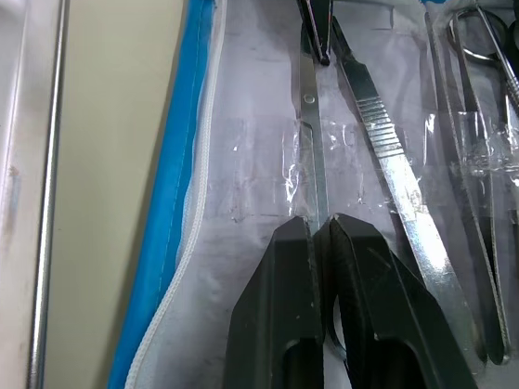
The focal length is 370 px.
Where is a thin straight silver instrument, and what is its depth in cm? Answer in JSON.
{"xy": [440, 280], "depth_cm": 9.3}
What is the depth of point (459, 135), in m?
0.11
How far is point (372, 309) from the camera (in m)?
0.06
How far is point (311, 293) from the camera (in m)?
0.07
